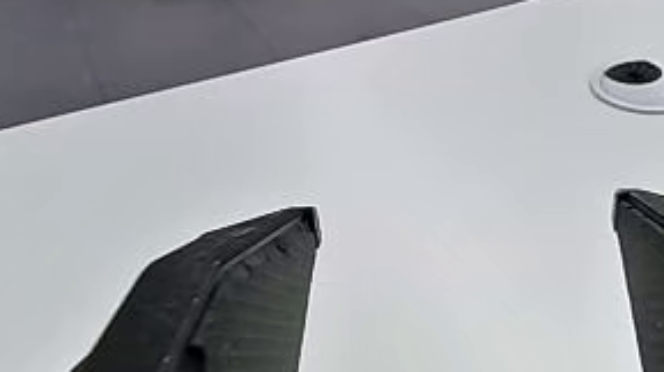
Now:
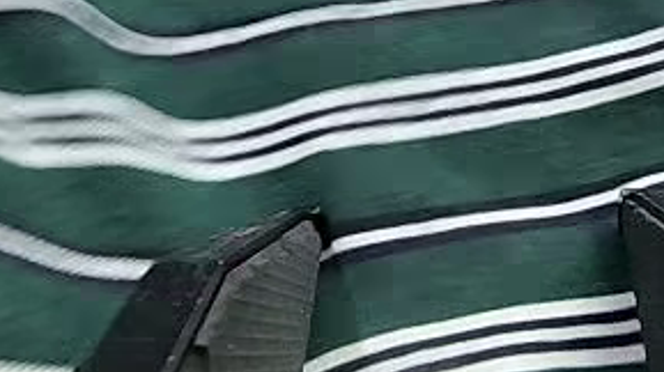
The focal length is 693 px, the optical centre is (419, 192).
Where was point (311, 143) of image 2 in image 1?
out of view
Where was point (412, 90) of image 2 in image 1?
out of view
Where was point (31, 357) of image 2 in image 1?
out of view
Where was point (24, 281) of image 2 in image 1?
out of view
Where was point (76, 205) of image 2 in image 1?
out of view
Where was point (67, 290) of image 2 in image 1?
out of view
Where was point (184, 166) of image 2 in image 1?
out of view
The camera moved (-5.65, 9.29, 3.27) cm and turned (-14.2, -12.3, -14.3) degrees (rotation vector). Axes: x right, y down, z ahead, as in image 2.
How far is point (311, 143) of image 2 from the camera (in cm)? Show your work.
Same point in image 1: out of view, so can't triangulate
Estimated depth ≈ 11.2 cm
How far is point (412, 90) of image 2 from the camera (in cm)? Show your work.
Same point in image 1: out of view, so can't triangulate
Estimated depth ≈ 11.7 cm
